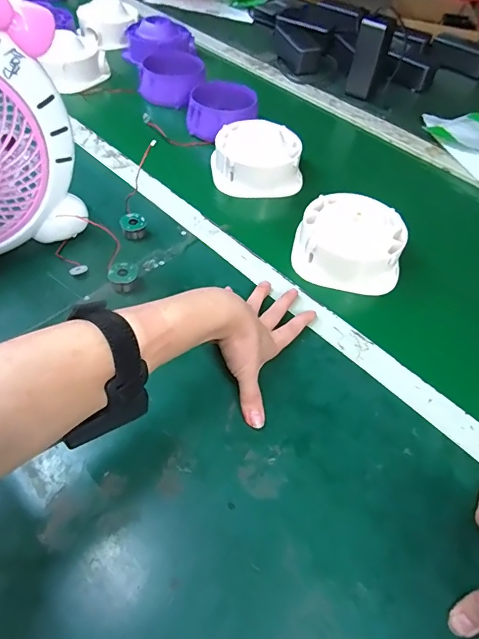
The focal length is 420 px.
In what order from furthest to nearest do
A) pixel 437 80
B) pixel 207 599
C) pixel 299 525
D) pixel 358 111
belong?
1. pixel 437 80
2. pixel 358 111
3. pixel 299 525
4. pixel 207 599

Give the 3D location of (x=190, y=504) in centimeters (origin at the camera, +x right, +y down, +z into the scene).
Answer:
(-4.1, 15.4, 35.0)

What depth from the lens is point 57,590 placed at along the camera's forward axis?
30.8cm

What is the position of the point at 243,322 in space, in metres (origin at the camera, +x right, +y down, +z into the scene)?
(0.003, 0.002, 0.366)

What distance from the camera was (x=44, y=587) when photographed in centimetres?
30.9

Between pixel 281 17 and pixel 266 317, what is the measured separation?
82.0cm

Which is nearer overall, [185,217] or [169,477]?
[169,477]

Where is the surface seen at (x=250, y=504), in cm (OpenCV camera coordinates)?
(0.9, 15.4, 35.1)

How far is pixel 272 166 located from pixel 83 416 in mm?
471

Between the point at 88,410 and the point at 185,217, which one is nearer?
the point at 88,410

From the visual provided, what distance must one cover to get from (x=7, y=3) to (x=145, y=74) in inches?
16.57

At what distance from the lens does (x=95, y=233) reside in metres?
0.546

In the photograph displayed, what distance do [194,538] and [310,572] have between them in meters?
0.093

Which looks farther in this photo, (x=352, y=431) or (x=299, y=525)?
(x=352, y=431)

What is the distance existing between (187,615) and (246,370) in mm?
191

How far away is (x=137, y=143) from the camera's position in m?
0.726

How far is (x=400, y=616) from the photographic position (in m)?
0.310

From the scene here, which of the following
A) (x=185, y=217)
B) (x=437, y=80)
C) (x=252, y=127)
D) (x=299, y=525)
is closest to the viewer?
(x=299, y=525)

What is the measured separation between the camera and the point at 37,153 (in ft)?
1.433

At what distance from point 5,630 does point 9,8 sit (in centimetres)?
49.5

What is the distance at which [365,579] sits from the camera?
0.323 m

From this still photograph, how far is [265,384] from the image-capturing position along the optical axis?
42.1 centimetres

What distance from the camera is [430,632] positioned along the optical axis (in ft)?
1.005
